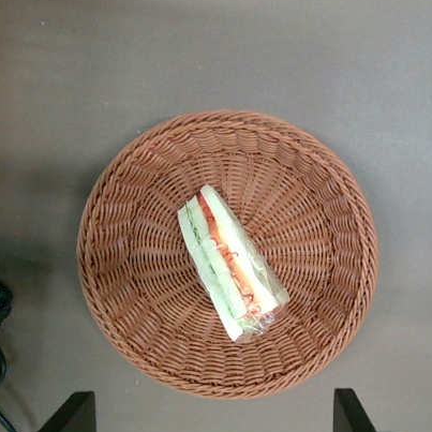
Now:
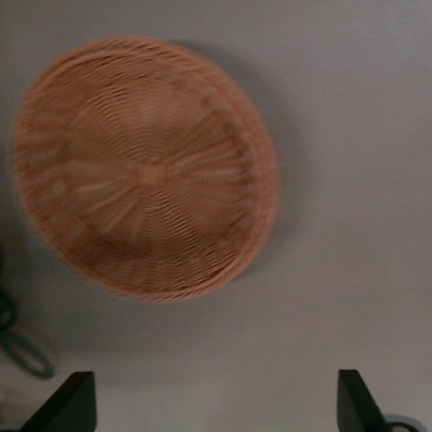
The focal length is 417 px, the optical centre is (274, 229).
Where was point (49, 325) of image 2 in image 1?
[40, 394]
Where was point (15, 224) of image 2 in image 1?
[46, 270]
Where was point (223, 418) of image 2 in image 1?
out of view
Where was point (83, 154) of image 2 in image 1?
[160, 214]
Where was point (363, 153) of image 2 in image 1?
out of view
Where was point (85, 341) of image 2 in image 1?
hidden
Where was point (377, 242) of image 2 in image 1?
out of view
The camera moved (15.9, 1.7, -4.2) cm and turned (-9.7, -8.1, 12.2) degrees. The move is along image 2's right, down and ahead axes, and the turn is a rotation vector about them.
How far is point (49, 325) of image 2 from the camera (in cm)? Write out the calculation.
Same point in image 1: (40, 394)
Lens distortion: small
Without the rotation = (40, 394) rotated by (9.7, 8.1, -12.2) degrees = (150, 344)
Parallax in x = 150 - 49 = 101 px
Pixels from centre = 150 - 274 = -124 px
Depth = (focal length * move right - pixels from centre * move ahead) / parallax = (417 * 15.9 - (-124) * (-4.2)) / 101 = (6630.3 - 520.8) / 101 = 6109.5 / 101 = 60.5 cm
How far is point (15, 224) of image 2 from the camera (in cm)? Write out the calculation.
Same point in image 1: (46, 270)
Lens distortion: small
Without the rotation = (46, 270) rotated by (9.7, 8.1, -12.2) degrees = (125, 237)
Parallax in x = 125 - 15 = 110 px
Pixels from centre = 125 - 274 = -149 px
Depth = (focal length * move right - pixels from centre * move ahead) / parallax = (417 * 15.9 - (-149) * (-4.2)) / 110 = (6630.3 - 625.8) / 110 = 6004.5 / 110 = 54.6 cm
